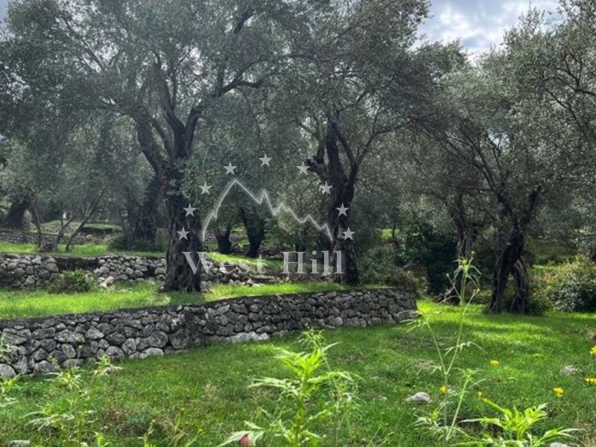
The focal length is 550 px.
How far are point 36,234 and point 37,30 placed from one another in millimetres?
20770

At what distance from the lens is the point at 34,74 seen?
12642mm

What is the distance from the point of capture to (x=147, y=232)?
27.3 m

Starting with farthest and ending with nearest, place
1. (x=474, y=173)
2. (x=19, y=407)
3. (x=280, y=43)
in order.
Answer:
1. (x=474, y=173)
2. (x=280, y=43)
3. (x=19, y=407)

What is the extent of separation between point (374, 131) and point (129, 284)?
9.01 m

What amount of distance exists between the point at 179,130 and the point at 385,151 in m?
7.71

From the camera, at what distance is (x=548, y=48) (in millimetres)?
11819

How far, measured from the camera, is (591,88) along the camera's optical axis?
39.2ft

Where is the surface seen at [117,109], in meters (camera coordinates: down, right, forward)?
(-2.85, -4.51, 13.50)

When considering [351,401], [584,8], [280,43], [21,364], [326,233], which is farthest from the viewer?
[326,233]

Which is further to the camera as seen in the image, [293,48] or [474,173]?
[474,173]

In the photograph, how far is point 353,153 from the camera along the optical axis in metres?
19.3

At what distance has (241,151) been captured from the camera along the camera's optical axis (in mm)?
12833

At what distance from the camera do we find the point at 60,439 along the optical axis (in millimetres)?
4887

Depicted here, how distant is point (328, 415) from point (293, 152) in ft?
45.6

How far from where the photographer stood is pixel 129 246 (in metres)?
25.8

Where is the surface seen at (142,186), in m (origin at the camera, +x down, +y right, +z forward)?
(-1.57, -6.60, 23.02)

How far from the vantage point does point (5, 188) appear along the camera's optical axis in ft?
88.3

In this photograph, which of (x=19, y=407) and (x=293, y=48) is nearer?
(x=19, y=407)

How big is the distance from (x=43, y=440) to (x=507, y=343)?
8985 mm

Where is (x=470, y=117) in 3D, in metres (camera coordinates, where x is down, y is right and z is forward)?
(-3.06, 4.95, 16.19)

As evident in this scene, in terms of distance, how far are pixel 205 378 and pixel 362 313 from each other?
6450mm

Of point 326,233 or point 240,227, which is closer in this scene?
point 326,233
